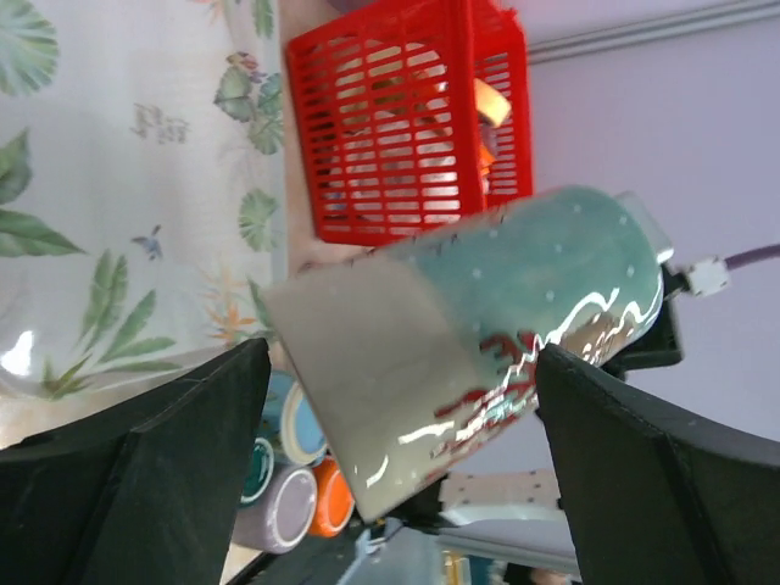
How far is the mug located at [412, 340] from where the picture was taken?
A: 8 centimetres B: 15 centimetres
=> B
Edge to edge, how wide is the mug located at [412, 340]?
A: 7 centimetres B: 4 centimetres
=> A
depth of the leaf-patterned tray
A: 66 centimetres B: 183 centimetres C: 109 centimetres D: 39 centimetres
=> D
